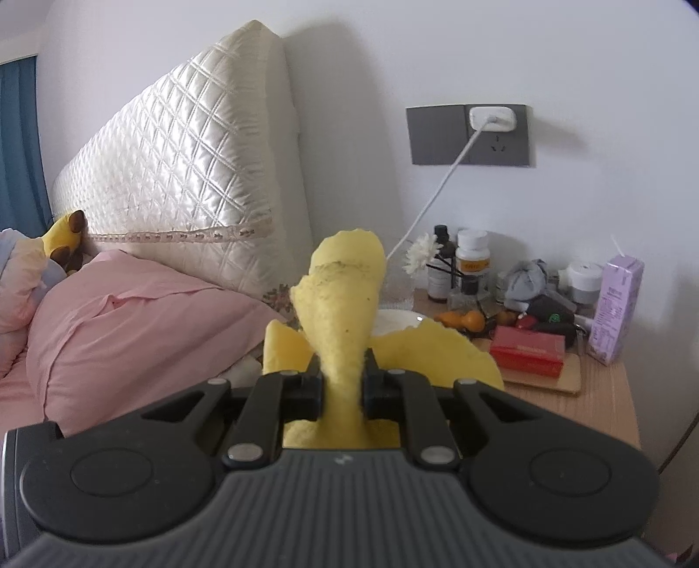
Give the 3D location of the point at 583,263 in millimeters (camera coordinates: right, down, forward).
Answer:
(339, -27, 368)

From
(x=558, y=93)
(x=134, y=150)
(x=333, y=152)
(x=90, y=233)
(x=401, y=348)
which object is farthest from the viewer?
(x=90, y=233)

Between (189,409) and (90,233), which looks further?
(90,233)

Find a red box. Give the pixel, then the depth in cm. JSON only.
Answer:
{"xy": [529, 349], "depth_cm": 30.0}

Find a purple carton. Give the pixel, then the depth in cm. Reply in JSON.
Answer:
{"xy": [616, 301], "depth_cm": 25.9}

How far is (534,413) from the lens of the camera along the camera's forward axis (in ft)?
0.214

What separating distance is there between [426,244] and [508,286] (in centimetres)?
13.5

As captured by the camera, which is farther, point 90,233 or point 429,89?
point 90,233

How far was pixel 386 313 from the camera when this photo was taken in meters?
0.424

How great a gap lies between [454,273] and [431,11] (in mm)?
381

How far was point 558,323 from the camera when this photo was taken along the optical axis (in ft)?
1.083

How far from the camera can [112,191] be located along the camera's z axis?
69.0 cm

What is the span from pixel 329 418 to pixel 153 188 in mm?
660

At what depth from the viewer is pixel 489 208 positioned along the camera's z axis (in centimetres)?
42.2

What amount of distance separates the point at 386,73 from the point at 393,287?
31.6 centimetres

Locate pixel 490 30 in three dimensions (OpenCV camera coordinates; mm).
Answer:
(197, -335, 303)

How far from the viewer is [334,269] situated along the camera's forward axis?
0.151m

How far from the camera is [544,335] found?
31.6 cm

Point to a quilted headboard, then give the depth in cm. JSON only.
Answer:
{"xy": [183, 174], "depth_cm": 50.3}

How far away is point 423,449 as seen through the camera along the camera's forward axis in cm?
5.7
